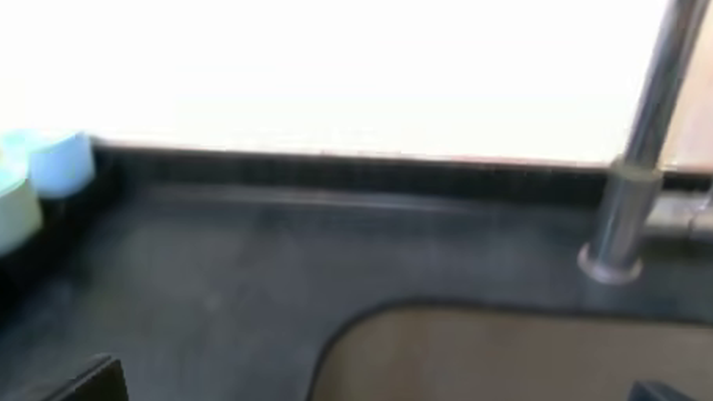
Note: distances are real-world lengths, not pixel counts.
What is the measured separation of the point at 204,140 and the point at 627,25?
15.95 inches

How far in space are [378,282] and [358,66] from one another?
0.659 ft

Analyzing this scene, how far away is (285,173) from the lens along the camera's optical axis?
512mm

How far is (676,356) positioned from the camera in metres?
0.35

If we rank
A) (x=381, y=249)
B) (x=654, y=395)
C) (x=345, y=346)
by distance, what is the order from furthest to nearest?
(x=381, y=249) → (x=345, y=346) → (x=654, y=395)

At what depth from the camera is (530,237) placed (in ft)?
1.43

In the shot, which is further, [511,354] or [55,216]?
[55,216]

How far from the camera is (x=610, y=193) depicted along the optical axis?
0.37 meters

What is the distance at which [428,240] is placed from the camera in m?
0.44

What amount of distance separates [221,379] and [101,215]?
250mm

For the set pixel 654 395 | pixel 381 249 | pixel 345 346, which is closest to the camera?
pixel 654 395

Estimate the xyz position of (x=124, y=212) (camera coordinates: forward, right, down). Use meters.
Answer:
(0.503, -0.224, 0.012)

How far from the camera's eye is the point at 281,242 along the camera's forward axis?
1.483 feet

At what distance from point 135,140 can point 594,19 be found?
1.487 feet

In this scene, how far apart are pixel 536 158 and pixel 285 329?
0.28 metres

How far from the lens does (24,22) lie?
0.50 m

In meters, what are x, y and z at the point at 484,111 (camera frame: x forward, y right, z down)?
(0.476, 0.120, -0.082)

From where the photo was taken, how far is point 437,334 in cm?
36.5

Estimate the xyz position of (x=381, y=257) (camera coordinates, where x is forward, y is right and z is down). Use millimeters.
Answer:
(426, 21, 48)

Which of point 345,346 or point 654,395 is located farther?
point 345,346

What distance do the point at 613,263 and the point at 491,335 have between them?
0.388ft

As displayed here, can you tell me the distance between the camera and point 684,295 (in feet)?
1.22

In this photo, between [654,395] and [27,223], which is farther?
[27,223]
